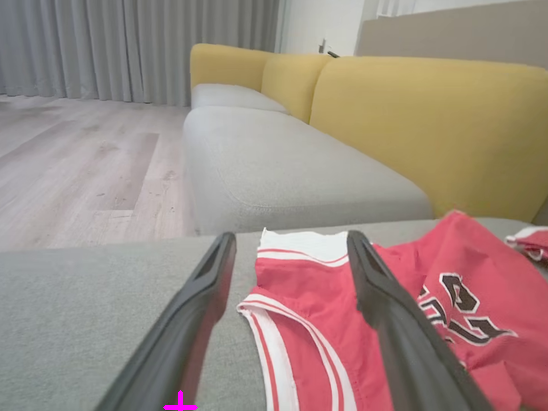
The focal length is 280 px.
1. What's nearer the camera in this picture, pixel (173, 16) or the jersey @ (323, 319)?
the jersey @ (323, 319)
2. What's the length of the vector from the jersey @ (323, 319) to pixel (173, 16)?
3.58 m
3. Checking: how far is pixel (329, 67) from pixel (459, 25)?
0.59 m
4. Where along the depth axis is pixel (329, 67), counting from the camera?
1.43 m
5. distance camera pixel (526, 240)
0.39 m
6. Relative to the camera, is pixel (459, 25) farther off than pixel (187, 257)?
yes
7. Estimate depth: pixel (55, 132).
1.91 m
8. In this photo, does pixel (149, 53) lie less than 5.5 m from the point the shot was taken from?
yes
